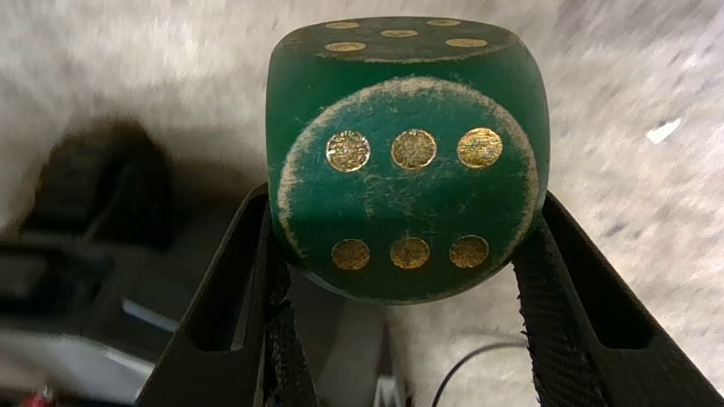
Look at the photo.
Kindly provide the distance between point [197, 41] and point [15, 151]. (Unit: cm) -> 28.8cm
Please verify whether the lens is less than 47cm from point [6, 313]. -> yes
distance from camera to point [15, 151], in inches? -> 21.3in
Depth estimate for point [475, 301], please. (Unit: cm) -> 58.2cm
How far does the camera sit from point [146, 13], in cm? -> 39.3cm
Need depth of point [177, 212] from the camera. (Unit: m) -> 0.544m
